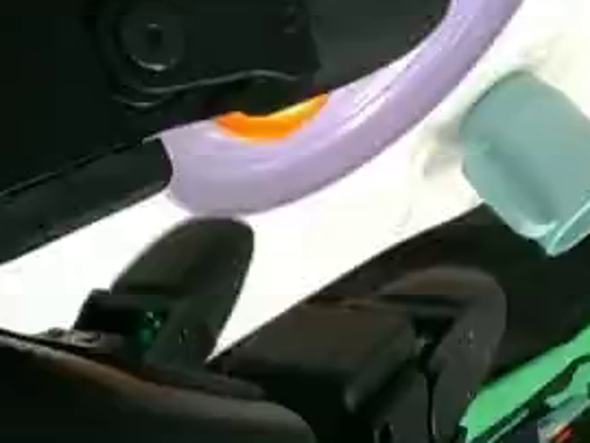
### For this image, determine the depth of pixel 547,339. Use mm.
Around 957 millimetres

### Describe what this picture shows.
A close, blurry view past black gripper parts shows a curved pale purple object with something orange by it, a pale teal rounded object on a bright white surface, and something green in the lower right corner.

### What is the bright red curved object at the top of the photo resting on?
The large curved object near the top is pale purple, not bright red.

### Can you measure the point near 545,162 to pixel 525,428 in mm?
Around 973 millimetres

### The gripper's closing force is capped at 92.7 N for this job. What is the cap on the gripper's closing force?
The closing force is capped at 92.7 N.

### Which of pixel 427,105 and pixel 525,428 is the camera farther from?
Pixel 525,428

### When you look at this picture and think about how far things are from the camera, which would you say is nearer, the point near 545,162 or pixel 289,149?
Pixel 289,149

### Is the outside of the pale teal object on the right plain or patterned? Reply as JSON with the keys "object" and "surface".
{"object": "pale teal object", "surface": "plain"}

